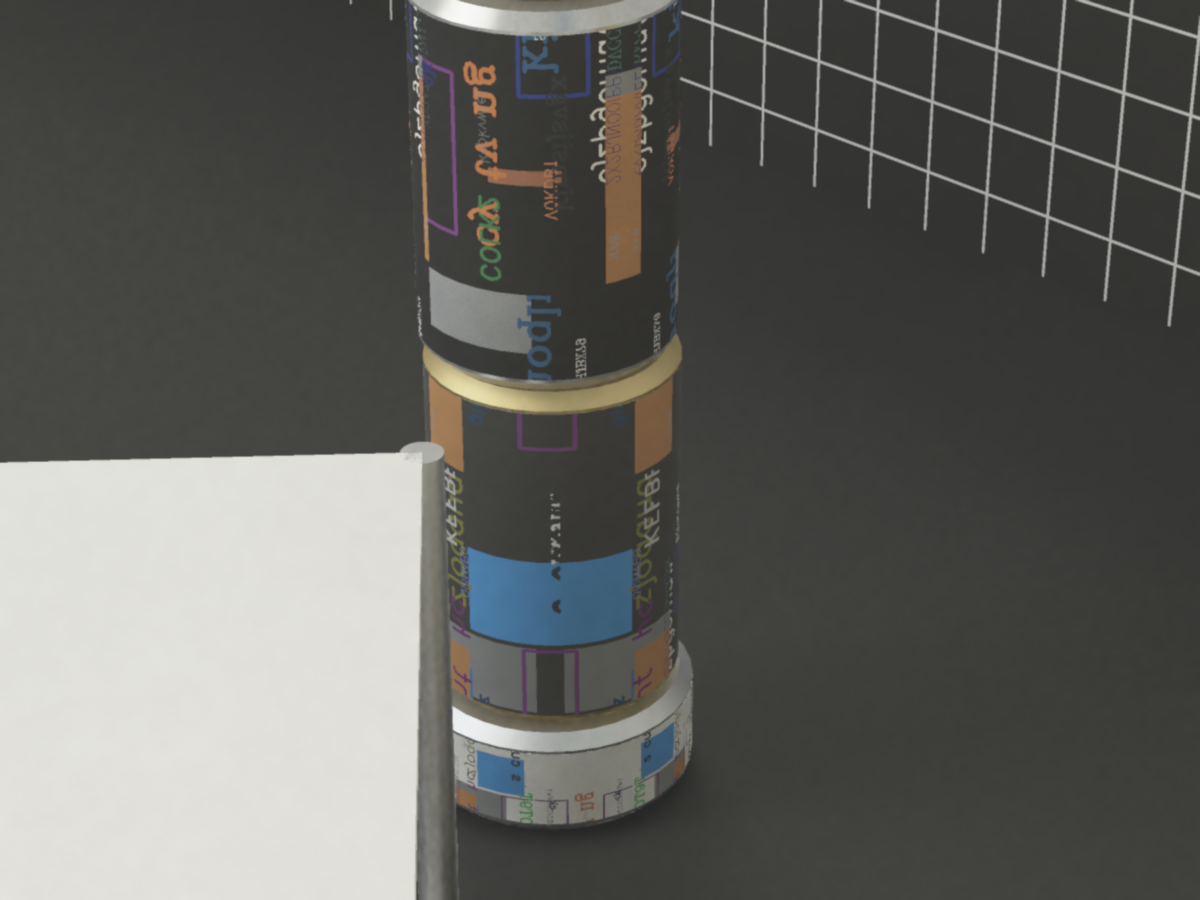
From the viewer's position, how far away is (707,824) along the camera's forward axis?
0.869 m

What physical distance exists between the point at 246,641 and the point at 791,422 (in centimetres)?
51.4

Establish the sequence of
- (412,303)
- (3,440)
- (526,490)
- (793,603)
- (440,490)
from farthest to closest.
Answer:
1. (412,303)
2. (3,440)
3. (793,603)
4. (526,490)
5. (440,490)

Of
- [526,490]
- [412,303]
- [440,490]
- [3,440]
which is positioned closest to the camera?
[440,490]

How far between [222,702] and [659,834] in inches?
12.20

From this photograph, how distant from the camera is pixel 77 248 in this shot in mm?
1221

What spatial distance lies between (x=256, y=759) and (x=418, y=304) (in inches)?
10.86

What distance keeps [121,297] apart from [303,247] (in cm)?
8.4

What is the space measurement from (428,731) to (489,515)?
134 mm

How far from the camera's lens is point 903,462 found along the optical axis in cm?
106.0

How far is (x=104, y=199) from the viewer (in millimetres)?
1265

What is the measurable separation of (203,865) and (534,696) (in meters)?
0.320

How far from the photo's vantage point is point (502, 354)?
2.605 feet

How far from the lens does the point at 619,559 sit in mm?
829

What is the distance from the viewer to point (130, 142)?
51.93 inches

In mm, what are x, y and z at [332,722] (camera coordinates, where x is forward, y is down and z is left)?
(570, 53, 52)

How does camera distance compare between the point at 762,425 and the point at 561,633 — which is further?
the point at 762,425

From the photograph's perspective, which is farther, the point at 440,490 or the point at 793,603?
the point at 793,603

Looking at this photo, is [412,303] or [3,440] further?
[412,303]

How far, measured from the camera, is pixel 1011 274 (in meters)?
1.197

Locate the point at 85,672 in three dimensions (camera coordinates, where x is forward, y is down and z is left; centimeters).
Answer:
(58.6, 4.5, 10.4)

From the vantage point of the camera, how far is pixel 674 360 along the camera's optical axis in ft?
2.701

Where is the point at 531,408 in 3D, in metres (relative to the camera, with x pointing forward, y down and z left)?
(0.800, -0.011, 0.019)
